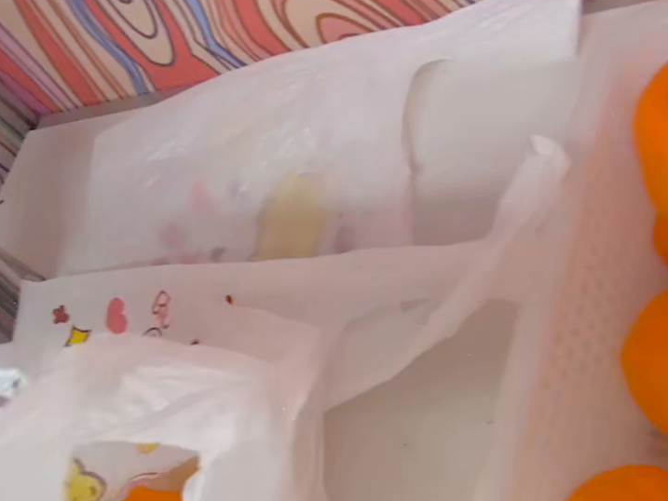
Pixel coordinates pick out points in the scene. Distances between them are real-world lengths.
- Can you estimate how far pixel (221,237) is from pixel (625,103)?
- 33.2 cm
- does pixel (137,144) exceed 30 cm in distance from the camera
- Yep
- Pixel (283,190) closer than 90 cm to the lens?
- Yep
- What's the depth to pixel (538,10)?
- 47.4 cm
- How far does the camera sit from pixel (221,237)?
- 54.9 cm
- distance camera pixel (589,123)
- 32.4 cm
- Distance of pixel (536,31) from the lens?
- 47.7 cm
